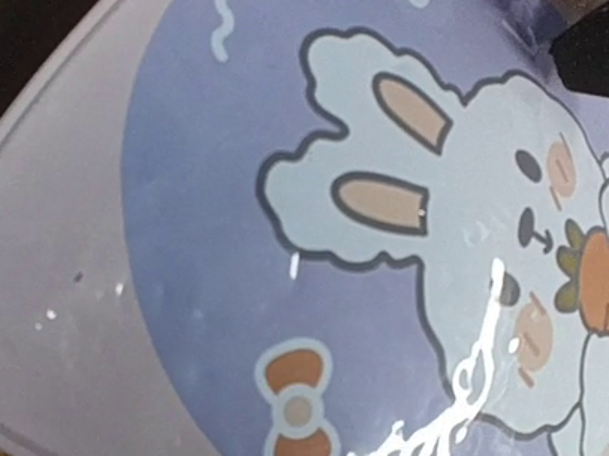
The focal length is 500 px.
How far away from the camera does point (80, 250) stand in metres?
0.07

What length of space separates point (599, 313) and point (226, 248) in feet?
0.33

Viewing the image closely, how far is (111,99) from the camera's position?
7.8 centimetres

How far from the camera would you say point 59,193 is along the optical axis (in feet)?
0.23

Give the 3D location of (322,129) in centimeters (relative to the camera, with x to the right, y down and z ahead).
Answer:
(0.3, -1.8, 9.3)

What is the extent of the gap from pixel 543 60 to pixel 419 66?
0.159 ft

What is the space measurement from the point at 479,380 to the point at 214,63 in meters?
0.08

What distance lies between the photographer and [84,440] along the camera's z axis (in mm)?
66

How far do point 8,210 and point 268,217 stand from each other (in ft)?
0.14

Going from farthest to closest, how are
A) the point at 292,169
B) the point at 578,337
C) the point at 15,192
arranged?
the point at 578,337 → the point at 292,169 → the point at 15,192

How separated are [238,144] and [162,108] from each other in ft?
0.05

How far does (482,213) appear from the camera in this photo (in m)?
0.10

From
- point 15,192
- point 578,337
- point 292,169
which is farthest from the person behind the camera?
point 578,337

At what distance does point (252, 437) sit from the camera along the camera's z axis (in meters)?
0.08

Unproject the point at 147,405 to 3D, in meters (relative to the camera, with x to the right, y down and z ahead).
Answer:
(-0.024, 0.027, 0.072)

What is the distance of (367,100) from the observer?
0.323 ft

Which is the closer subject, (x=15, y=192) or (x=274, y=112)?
(x=15, y=192)

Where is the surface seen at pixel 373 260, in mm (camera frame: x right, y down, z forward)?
(13, 6, 92)

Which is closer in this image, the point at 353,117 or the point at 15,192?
the point at 15,192

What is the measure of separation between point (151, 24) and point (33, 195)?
37mm

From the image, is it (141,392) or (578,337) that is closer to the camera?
(141,392)

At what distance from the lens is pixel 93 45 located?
78 millimetres

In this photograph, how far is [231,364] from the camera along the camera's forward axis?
0.08 m
